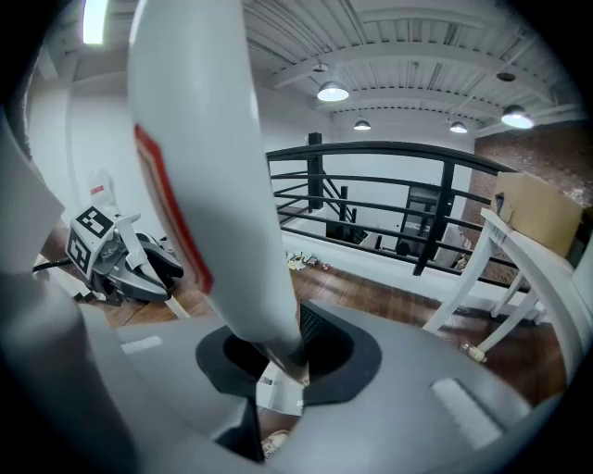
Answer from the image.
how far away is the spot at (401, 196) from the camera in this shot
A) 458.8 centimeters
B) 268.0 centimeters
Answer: A)
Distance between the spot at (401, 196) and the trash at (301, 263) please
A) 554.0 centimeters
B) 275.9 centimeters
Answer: A)
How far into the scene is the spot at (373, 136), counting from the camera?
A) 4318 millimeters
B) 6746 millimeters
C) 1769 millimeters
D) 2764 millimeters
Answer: A)
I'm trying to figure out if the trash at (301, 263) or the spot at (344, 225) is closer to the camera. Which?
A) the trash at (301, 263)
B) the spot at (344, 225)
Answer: B)
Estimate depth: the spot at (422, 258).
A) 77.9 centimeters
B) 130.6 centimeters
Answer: A)
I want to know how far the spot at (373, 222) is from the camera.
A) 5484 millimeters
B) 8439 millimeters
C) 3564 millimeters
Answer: A)
